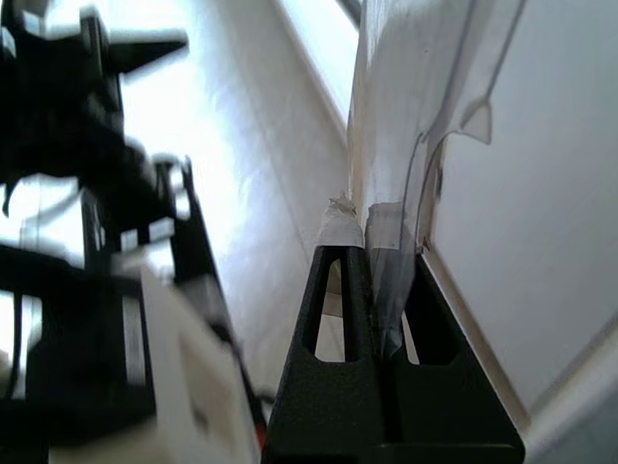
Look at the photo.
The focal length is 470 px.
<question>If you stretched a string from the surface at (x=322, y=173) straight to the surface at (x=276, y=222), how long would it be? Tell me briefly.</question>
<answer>The distance is about 26.8 centimetres.</answer>
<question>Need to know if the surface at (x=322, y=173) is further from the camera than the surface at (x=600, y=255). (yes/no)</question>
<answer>yes</answer>
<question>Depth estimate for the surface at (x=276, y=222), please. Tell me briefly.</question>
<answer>Roughly 173.0 centimetres from the viewpoint.</answer>
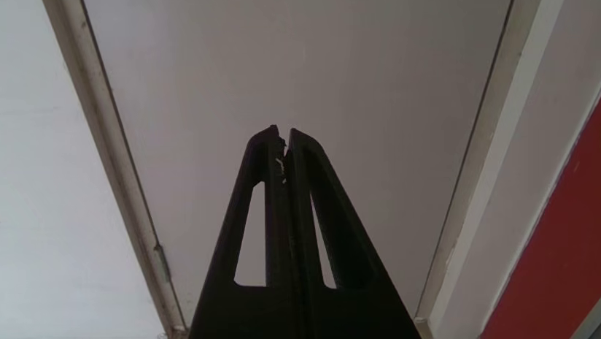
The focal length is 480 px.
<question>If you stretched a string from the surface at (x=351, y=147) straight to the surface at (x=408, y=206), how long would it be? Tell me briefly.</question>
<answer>The distance is about 16.8 centimetres.</answer>
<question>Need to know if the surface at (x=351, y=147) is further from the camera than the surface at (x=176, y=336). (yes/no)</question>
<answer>no</answer>
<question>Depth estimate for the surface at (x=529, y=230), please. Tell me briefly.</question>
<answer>Roughly 80.7 centimetres from the viewpoint.</answer>
